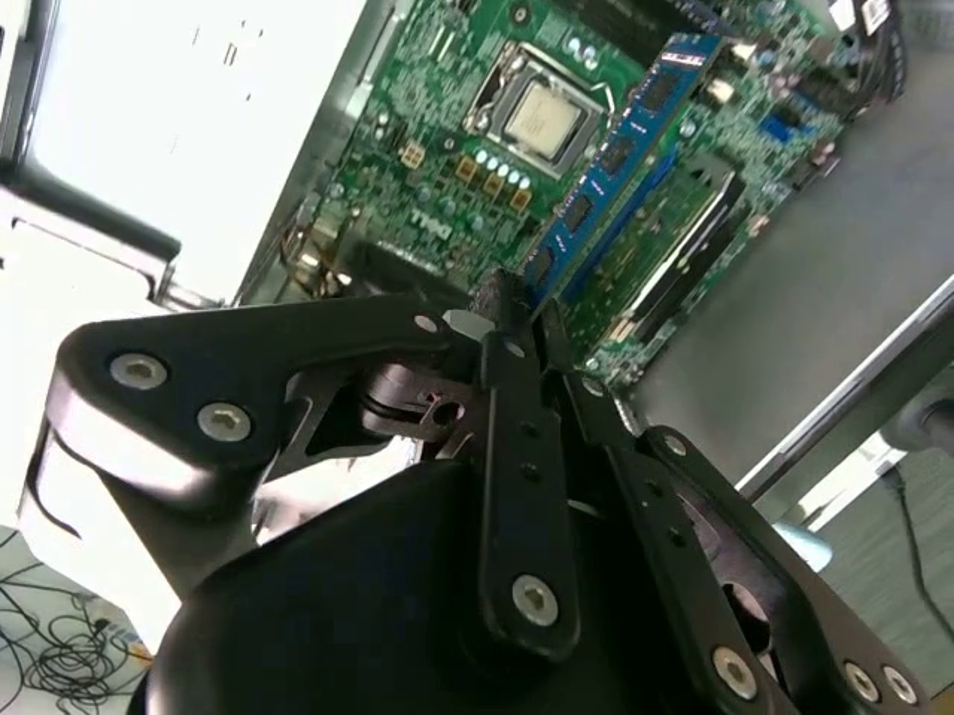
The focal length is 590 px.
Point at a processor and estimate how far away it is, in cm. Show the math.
Pixel: (544, 112)
Opposite edges: (525, 149), (561, 95)
Size in pixels = sqrt((561 - 525)^2 + (149 - 95)^2) = 65 px
Real size: about 3.4 cm
Distance from the camera = focal length * real size / size in pixels = 590 * 3.4 / 65 = 30.9 cm
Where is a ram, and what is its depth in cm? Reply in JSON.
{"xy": [626, 142], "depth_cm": 15.2}
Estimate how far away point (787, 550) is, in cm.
10.4
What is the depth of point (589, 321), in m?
0.34
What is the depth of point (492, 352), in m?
0.12
